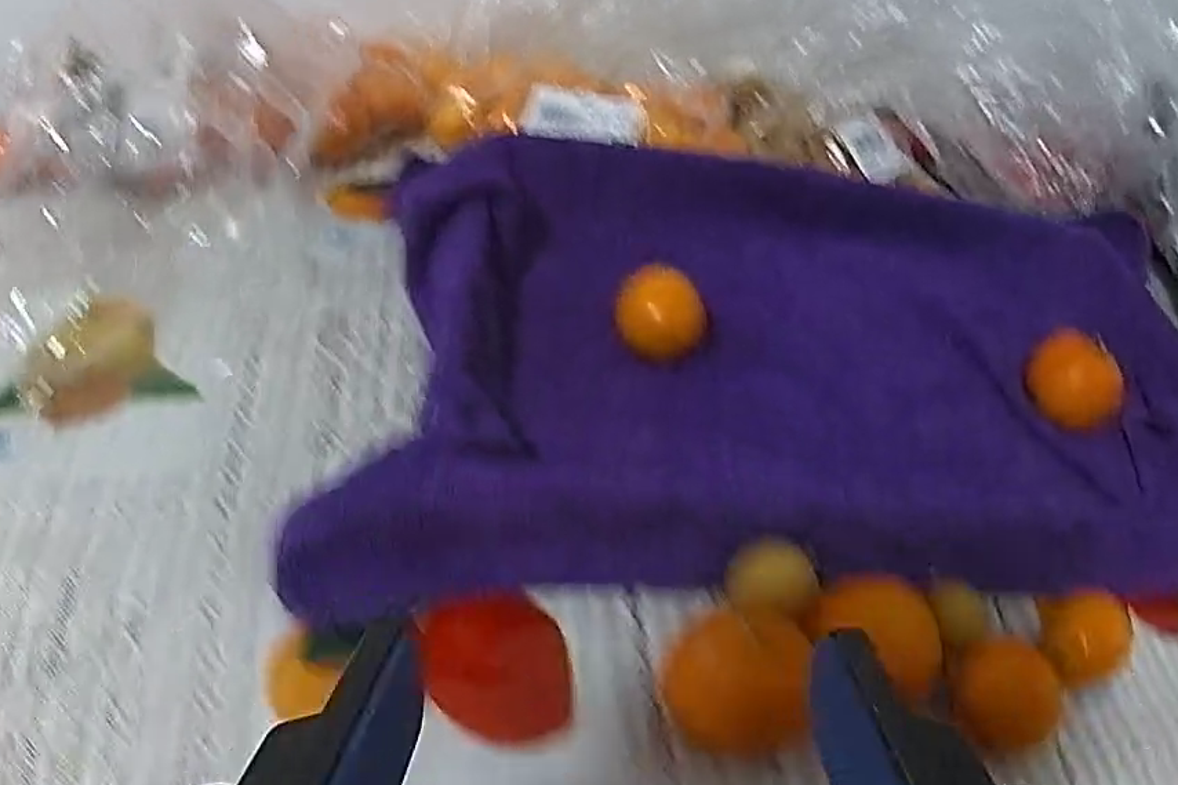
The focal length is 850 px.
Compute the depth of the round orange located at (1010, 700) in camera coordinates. 8.3 inches.
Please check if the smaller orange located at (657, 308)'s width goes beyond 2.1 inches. No.
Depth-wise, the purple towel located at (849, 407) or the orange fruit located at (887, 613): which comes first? The orange fruit.
